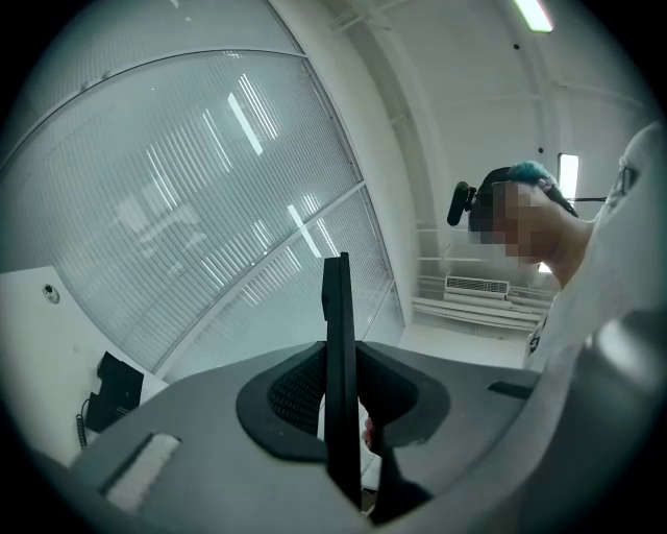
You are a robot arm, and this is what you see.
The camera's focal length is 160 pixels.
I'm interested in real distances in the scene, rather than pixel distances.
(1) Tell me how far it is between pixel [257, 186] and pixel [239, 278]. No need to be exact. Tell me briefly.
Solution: About 41 cm, straight-line.
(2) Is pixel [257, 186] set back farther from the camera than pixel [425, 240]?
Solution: nope
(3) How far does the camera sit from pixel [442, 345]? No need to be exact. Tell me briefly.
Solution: That's 200 cm.
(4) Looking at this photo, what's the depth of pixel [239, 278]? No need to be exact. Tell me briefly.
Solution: Pixel [239, 278] sits about 60 cm away.
